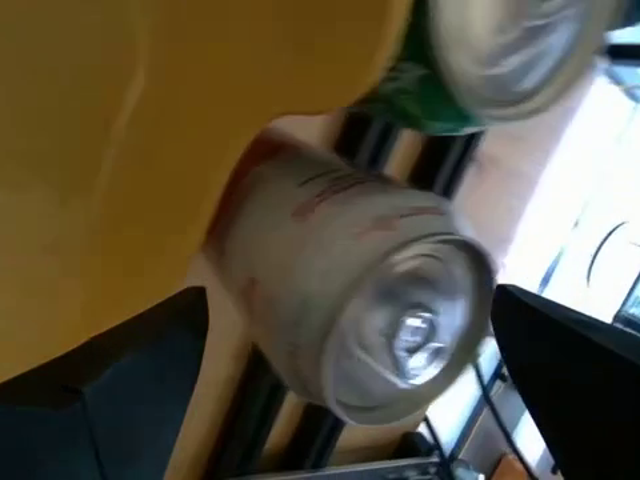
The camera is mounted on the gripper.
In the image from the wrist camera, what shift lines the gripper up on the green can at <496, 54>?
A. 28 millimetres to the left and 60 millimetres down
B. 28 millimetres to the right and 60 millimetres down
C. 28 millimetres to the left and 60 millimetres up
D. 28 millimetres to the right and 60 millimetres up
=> D
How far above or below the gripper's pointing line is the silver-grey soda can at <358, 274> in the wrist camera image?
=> 10 millimetres up.
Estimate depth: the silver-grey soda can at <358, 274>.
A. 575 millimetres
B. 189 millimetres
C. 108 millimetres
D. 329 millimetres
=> C
